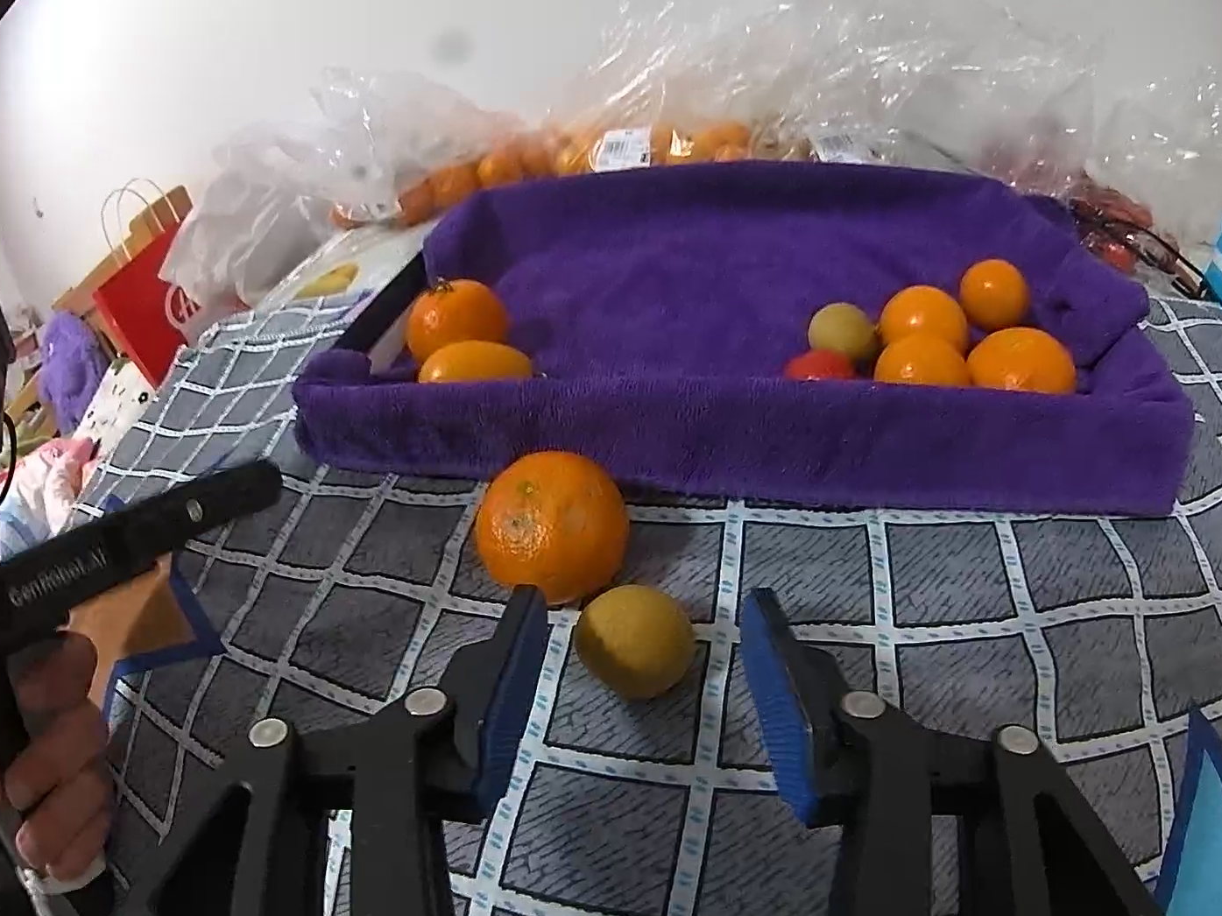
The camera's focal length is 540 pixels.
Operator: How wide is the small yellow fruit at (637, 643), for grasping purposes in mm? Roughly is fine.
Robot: 25 mm
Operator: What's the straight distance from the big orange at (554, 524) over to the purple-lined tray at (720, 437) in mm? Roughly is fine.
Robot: 51 mm
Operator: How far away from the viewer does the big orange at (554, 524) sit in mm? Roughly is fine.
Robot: 130 mm
